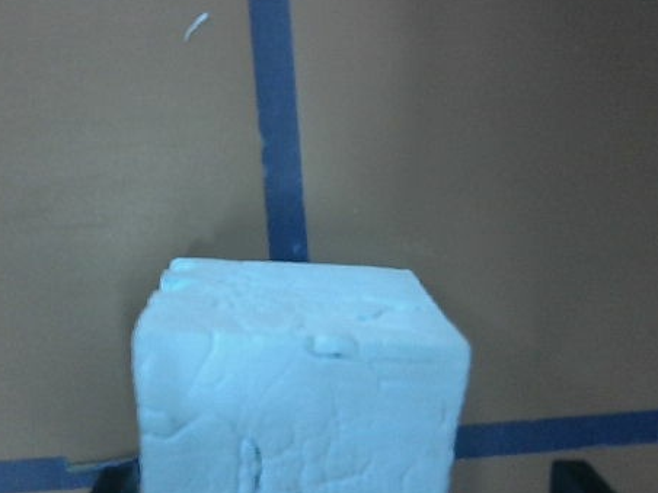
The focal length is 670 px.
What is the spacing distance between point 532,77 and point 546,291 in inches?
2.18

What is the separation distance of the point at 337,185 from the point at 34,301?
8.4 centimetres

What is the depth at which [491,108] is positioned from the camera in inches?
6.73

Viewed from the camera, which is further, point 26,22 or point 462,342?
point 26,22

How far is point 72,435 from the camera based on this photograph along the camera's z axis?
18.0 cm

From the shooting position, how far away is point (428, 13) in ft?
0.54

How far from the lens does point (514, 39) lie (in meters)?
0.17

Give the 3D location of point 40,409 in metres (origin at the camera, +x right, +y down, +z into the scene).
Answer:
(-0.078, 0.044, 0.178)

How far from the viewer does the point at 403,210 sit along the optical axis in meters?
0.17

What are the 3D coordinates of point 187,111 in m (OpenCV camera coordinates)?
(-0.035, -0.034, 0.165)

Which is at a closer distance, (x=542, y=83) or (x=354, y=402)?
(x=354, y=402)

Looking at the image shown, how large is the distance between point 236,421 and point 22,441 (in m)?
0.09

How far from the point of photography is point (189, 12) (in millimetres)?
161

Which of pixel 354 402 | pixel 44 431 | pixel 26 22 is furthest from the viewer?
pixel 44 431

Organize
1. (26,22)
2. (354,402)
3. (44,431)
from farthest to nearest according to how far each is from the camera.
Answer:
(44,431) > (26,22) > (354,402)

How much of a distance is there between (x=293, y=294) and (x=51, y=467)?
9.4cm

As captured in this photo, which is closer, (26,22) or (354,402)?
(354,402)

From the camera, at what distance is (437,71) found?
16.8 centimetres

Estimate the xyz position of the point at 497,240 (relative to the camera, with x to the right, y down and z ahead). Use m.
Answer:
(0.043, -0.002, 0.178)

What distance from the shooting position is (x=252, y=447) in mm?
119

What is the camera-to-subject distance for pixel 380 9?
6.46 inches

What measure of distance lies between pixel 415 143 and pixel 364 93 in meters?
0.02

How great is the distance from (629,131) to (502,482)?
0.328 feet
